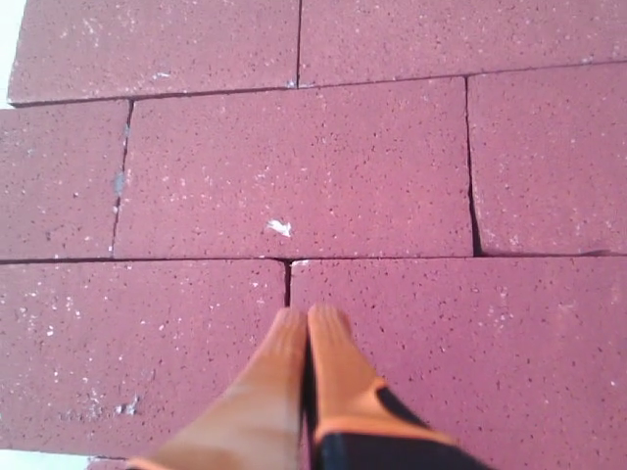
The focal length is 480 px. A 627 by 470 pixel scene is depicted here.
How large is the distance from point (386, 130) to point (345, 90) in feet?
0.136

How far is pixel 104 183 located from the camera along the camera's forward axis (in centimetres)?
34.8

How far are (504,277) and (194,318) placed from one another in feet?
0.623

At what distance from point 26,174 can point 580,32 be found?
39.3 centimetres

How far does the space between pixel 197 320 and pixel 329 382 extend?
0.795 ft

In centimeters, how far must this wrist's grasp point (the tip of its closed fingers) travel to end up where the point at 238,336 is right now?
19.2

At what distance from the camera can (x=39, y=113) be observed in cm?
37.4

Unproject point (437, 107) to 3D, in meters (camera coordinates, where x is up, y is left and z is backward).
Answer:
(0.070, -0.081, -0.312)

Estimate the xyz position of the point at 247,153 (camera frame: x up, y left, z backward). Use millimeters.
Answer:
(43, 45, -332)

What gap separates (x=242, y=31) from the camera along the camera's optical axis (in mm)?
355

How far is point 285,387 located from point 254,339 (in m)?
0.226

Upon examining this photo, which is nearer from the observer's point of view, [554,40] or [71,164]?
[554,40]

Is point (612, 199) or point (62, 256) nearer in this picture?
point (612, 199)

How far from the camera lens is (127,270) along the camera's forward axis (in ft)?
1.072

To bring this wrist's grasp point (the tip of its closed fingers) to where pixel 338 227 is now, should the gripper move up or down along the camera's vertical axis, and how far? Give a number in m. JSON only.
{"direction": "up", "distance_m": 0.024}

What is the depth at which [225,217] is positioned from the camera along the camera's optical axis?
323 millimetres

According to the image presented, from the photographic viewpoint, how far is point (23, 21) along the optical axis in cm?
40.0

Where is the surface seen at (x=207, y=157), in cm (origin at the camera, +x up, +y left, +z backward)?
(4.1, 7.3, -33.8)

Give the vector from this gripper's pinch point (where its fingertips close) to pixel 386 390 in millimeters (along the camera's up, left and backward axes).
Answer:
(3, -13, 39)

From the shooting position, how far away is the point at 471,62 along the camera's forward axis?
12.38 inches

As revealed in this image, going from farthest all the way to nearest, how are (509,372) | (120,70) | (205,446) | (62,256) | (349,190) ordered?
(120,70), (62,256), (349,190), (509,372), (205,446)

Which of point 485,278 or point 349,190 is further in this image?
point 349,190

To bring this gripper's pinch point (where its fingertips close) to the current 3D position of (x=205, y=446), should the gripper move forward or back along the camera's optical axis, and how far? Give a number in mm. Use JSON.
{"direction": "back", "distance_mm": 58}

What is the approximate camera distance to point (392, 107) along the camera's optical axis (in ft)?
1.045

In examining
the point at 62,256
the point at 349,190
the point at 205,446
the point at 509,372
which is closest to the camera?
the point at 205,446

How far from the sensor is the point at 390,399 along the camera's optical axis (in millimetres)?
77

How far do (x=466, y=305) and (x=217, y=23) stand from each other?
0.265 metres
